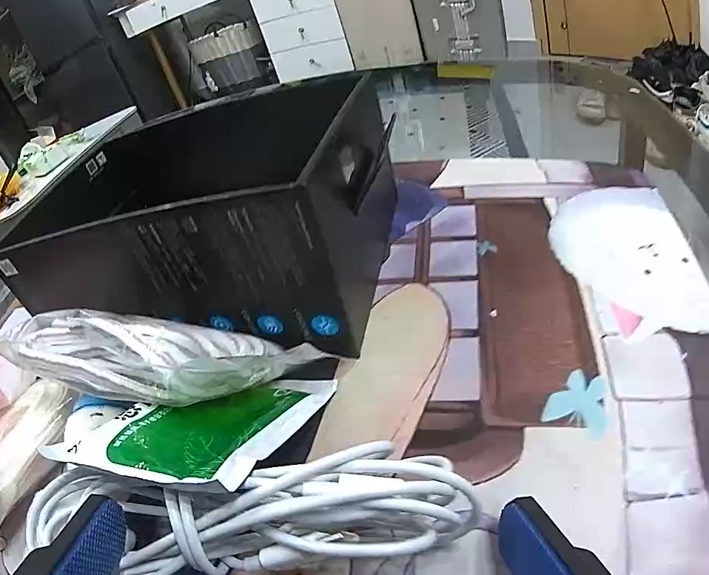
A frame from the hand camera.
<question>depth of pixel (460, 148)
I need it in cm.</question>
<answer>About 32.5 cm.</answer>
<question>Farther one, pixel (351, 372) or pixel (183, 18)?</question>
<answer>Pixel (183, 18).</answer>
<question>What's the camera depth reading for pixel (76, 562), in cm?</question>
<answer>About 6.9 cm.</answer>
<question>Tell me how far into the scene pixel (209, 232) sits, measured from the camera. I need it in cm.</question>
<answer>About 14.1 cm.</answer>
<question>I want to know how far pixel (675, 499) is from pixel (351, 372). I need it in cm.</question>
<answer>About 12.4 cm.</answer>
